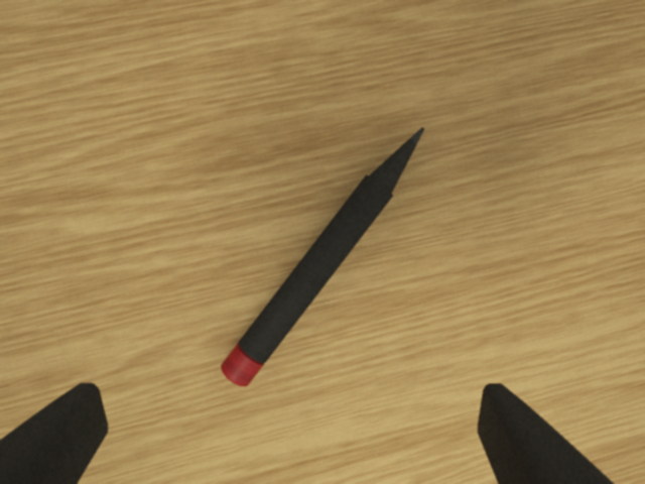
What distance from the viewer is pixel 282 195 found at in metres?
0.189

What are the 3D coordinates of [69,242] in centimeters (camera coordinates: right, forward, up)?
(-10.2, 18.0, 0.0)

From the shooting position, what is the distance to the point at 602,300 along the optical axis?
0.698ft

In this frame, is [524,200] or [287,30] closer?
[287,30]

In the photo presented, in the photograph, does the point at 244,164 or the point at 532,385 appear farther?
the point at 532,385

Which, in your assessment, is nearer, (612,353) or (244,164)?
(244,164)

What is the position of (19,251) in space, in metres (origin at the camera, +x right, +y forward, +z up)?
(-0.121, 0.178, -0.004)

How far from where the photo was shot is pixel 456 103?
194 mm

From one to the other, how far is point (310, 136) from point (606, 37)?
0.458 feet

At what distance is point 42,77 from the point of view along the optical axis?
6.81 inches

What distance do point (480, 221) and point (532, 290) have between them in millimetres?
42

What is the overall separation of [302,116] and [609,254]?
0.156 meters

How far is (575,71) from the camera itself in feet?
0.654

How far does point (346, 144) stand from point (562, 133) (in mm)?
99

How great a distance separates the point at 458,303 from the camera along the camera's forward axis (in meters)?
0.204

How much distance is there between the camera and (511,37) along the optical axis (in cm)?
19.4

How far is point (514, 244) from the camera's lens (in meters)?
0.204

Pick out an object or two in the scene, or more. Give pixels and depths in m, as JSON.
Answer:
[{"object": "marker", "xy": [316, 267], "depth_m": 0.179}]
